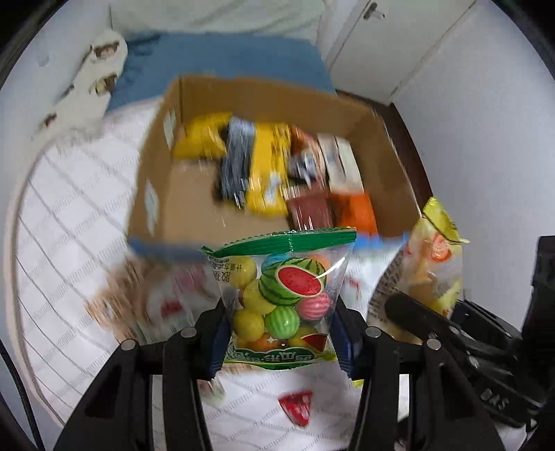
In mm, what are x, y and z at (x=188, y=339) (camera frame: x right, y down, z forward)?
(-37, 41, 72)

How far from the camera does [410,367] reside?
0.06 metres

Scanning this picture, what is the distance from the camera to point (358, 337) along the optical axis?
0.08m

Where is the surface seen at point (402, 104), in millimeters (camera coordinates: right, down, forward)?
(1298, -1389, 1629)

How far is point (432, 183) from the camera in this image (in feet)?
5.04

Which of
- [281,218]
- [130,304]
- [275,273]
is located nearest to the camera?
[275,273]

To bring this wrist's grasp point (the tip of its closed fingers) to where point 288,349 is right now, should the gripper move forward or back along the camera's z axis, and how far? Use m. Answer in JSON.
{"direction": "back", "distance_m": 0.038}

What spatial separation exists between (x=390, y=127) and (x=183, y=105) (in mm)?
2118

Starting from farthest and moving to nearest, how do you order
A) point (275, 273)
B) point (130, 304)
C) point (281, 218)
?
point (281, 218), point (130, 304), point (275, 273)

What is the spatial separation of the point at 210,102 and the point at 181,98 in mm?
46

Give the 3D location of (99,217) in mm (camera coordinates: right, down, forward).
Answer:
(-250, -26, 215)

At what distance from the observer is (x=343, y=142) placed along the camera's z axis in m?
0.35

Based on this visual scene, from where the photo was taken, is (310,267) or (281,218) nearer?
(310,267)

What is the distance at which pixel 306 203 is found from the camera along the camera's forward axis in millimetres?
288

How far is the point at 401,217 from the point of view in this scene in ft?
0.82

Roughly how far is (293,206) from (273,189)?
1.41 inches

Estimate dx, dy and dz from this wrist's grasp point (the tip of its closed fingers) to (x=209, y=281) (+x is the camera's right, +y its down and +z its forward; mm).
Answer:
(-86, 21, 117)

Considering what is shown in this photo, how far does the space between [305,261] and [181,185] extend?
0.25 metres

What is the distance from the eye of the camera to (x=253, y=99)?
10.97 inches

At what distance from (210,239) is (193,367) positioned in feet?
0.69

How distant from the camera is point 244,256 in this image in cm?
8.9

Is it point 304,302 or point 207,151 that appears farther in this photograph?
point 207,151

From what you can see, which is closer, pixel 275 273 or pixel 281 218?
pixel 275 273

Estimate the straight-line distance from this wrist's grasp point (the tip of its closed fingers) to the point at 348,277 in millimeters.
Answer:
206

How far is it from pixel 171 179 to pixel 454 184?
6.421ft

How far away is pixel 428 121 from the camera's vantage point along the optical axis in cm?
140.5

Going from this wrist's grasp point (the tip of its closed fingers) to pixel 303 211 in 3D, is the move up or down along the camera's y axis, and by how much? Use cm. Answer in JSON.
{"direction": "up", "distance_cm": 6.9}
